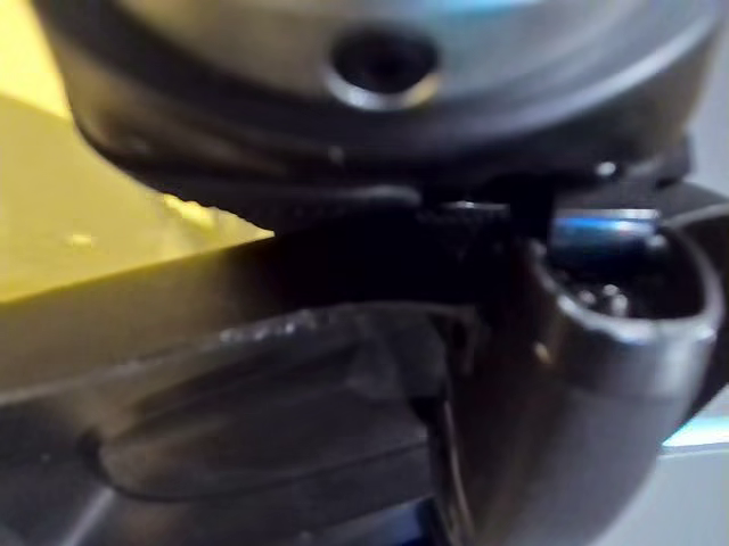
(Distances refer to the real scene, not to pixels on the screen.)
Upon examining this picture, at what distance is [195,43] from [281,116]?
12 mm

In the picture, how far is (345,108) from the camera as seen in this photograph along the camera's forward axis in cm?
4.7

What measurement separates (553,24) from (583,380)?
1.69 inches

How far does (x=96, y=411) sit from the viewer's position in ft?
0.21

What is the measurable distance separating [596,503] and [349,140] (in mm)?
64

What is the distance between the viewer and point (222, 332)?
0.06 metres

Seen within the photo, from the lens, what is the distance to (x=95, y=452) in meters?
0.07

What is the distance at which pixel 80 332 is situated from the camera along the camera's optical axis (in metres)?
0.06

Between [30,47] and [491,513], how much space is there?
22.6cm

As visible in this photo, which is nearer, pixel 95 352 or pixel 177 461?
pixel 95 352

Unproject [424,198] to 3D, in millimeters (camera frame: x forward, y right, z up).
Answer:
(58, 7, 16)

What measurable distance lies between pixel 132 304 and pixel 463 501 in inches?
2.70

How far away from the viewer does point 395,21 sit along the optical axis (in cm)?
4.1

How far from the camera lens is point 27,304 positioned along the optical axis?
65 mm

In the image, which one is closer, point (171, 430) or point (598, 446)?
point (598, 446)

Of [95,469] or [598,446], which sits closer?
[598,446]

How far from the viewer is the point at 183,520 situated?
0.327 ft

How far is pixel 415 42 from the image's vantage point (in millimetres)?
42

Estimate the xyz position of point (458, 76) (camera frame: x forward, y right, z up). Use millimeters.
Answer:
(45, 10, 28)

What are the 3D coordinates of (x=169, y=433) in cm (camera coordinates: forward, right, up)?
(7.4, -4.5, -3.1)

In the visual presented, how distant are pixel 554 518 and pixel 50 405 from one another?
8.8 cm
